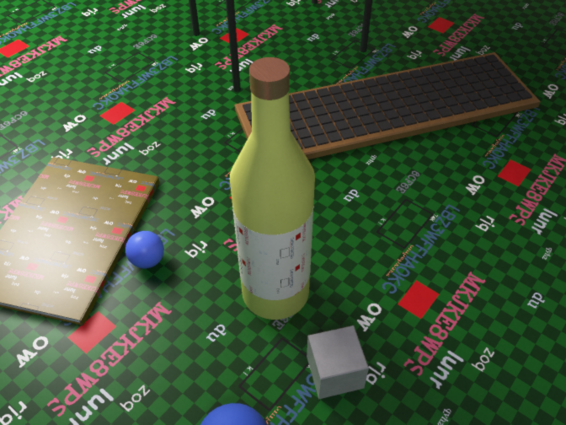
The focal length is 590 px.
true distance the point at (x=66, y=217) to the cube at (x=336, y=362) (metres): 0.38
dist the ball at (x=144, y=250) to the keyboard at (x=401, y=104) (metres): 0.43
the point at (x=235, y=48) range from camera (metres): 0.84
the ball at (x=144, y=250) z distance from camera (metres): 0.66
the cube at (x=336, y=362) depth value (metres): 0.56
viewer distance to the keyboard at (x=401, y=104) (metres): 0.85
